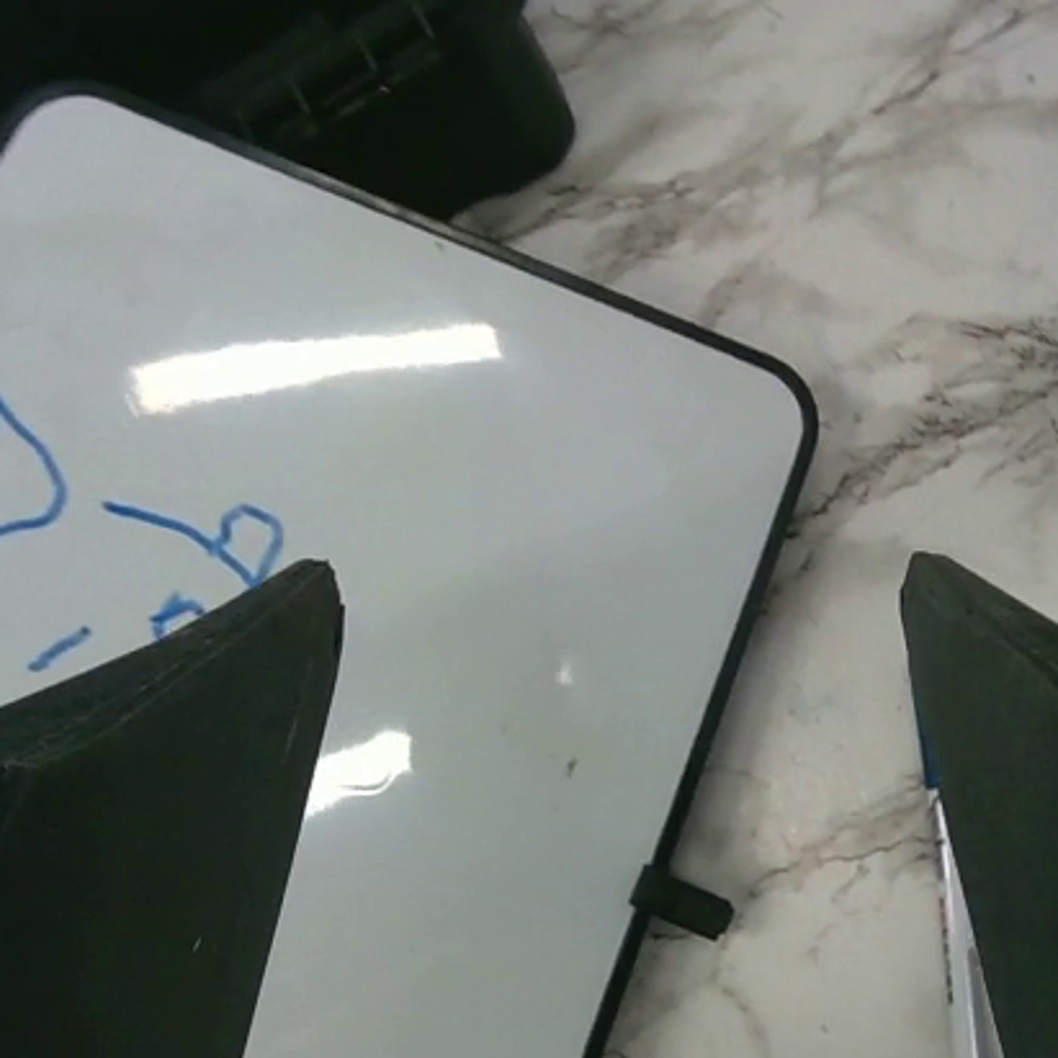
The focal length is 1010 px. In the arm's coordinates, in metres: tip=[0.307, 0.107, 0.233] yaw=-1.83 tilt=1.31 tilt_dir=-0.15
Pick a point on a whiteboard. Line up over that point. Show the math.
Whiteboard: pixel (171, 374)
Spot straight below the gripper: (883, 754)
Gap right in the picture ≈ -0.198 m
Gap up in the picture ≈ 0.115 m
Picture right, in the arm's axes = (cos(yaw), sin(yaw)) = (cos(-1.83), sin(-1.83)) = (-0.256, -0.967)
Picture up, in the arm's axes = (-sin(yaw), cos(yaw)) = (0.967, -0.256)
Move = gap right × picture right + gap up × picture up = -0.198 × (-0.256, -0.967) + 0.115 × (0.967, -0.256) = (0.162, 0.162) m
Goal = tip + move = (0.307, 0.107) + (0.162, 0.162) = (0.469, 0.269) m
Length of the move = √(0.162² + 0.162²) = 0.229 m
Lined up to begin with (within 0.02 m)? 0.229 ≥ 0.02, so no
